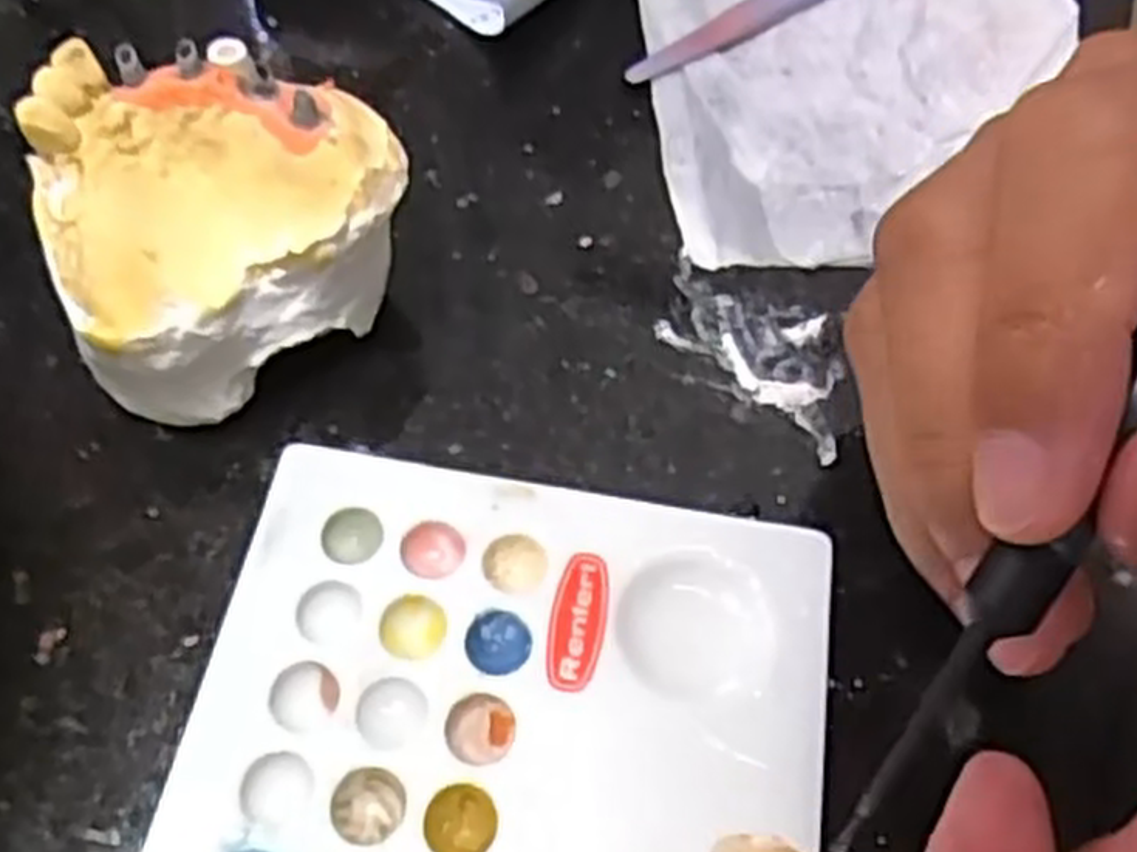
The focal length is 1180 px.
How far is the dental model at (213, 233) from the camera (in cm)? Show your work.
Edge pixels: (30, 189), (406, 189)
Actual size ~ 7.0 cm
Size in pixels = 406 - 30 = 376 px
Depth = focal length * actual size / size in pixels = 1180 * 7.0 / 376 = 22.0 cm
